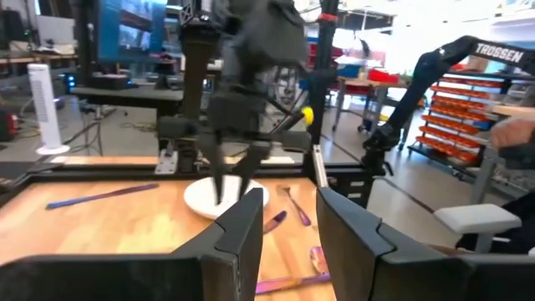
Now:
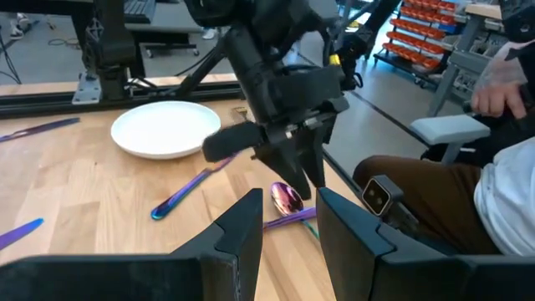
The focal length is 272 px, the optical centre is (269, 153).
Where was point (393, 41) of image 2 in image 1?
[426, 135]
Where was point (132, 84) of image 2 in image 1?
[200, 161]
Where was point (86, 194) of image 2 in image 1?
[163, 241]
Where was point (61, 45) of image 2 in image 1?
[129, 128]
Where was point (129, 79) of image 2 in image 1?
[198, 158]
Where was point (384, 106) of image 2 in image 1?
[422, 197]
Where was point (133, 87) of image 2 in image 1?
[200, 163]
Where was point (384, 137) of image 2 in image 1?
[422, 228]
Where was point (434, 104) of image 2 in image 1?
[474, 197]
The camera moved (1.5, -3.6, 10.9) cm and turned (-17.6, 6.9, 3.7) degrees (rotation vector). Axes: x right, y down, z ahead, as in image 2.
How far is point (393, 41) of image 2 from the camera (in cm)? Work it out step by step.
Match in image 1: (426, 135)
Lens distortion: small
With the camera's turn undone = (426, 135) rotated by (17.6, -6.9, -3.7) degrees = (390, 41)
Disparity in x = 390 − 393 = -3 px, too small to triangulate
Depth by eye ≈ 352.3 cm
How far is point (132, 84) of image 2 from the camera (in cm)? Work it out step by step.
Match in image 1: (200, 161)
Lens distortion: small
With the camera's turn undone = (200, 161) rotated by (17.6, -6.9, -3.7) degrees = (158, 80)
Disparity in x = 158 − 132 = 26 px
Pixels from centre = 158 − 269 = -111 px
Depth = (focal length × move right − pixels from centre × move ahead) ÷ disparity = (272 × 1.5 − (-111) × 10.9) ÷ 26 = (408 − (-1209.9)) ÷ 26 = 1617.9 ÷ 26 = 62.2 cm
